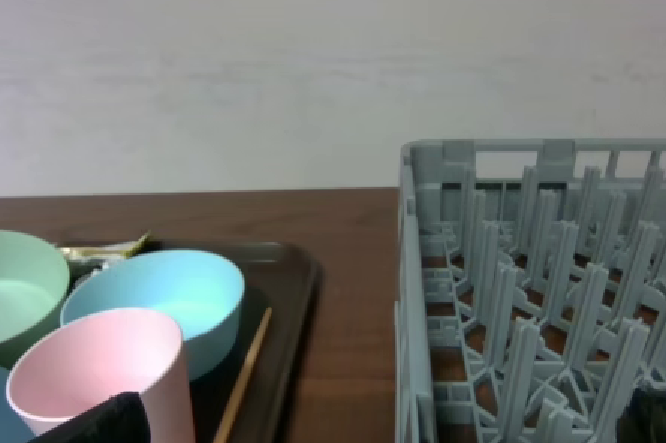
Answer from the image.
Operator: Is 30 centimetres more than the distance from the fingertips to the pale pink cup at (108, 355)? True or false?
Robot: true
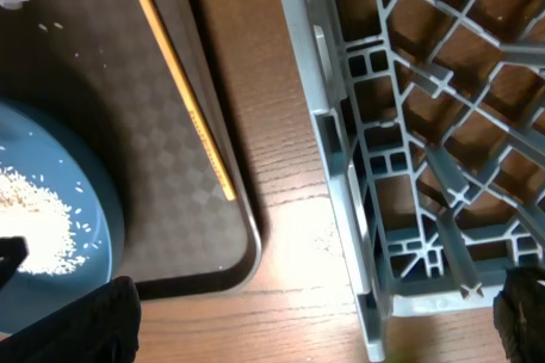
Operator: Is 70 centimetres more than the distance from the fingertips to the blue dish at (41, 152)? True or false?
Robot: true
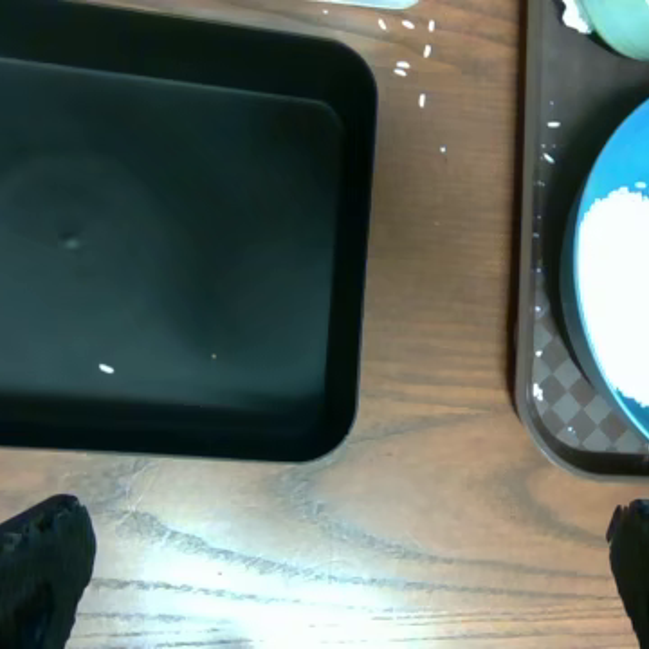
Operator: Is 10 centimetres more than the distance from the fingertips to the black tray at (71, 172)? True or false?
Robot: false
